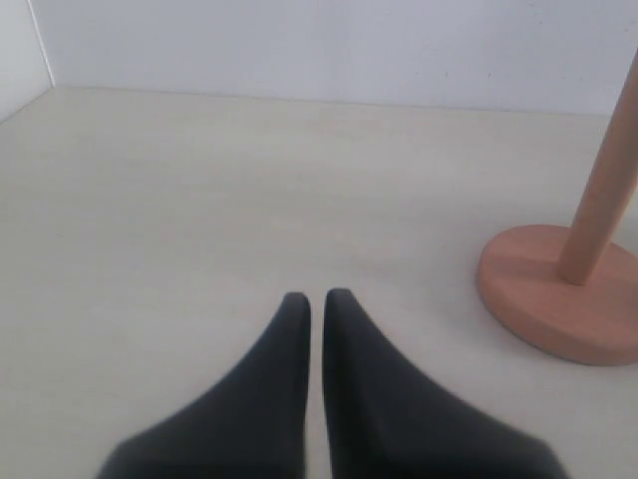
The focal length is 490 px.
Input: Depth of the holder at (554, 299) from the viewer? A rough figure will do.
Output: 345mm.
Input: What's the length of the vector from the table at (179, 190) to the holder at (554, 299)? A rough figure will do.
Output: 356mm.
Input: From the camera's point of view, is pixel (260, 225) more than 250mm away?
Output: Yes.
Input: Estimate how far from the lens the table at (179, 190) is. A rough figure will do.
Output: 505mm.
Input: How far from the camera would you say pixel (201, 319) is? A rough figure will do.
Output: 357mm.
Input: How much distance lies between pixel (368, 60) and pixel (260, 225), point to point? A rough figure will do.
Output: 317mm.
Input: Work out how far pixel (135, 302) is from the camera's viewpoint. A rough figure will do.
Output: 372mm.
